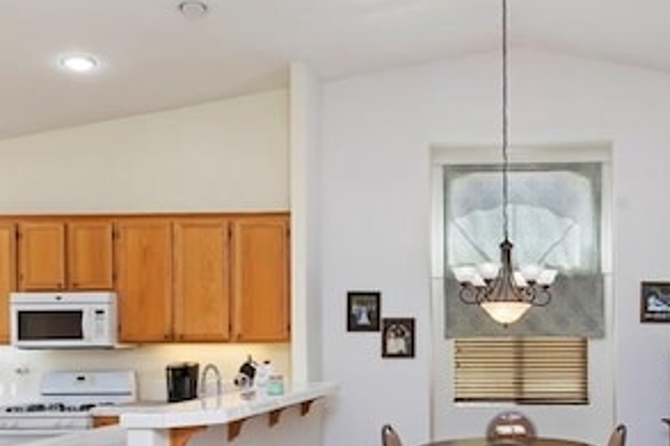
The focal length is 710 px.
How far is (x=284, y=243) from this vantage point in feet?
18.4

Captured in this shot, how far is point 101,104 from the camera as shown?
5983mm

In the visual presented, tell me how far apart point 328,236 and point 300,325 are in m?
0.86

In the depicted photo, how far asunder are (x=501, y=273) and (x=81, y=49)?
2933mm

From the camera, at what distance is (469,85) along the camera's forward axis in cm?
578

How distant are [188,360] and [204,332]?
0.47 meters

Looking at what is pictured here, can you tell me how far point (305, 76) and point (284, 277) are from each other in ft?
4.95

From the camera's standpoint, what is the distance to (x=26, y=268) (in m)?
6.04

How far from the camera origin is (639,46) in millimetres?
5055

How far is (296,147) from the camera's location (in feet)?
18.2

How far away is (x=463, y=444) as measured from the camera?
4.42 m

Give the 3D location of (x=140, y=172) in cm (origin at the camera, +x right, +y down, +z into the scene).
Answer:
(-149, -36, 630)

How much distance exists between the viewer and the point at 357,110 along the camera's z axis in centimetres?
596

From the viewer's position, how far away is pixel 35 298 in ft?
19.1

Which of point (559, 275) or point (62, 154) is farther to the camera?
point (62, 154)

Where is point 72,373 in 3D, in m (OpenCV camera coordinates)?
(-2.01, 1.23, 6.09)

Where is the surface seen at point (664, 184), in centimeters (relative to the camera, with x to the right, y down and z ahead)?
(259, -33, 528)

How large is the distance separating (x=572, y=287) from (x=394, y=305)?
1.44 metres

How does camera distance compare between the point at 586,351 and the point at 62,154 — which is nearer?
the point at 586,351

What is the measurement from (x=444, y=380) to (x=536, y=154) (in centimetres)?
201
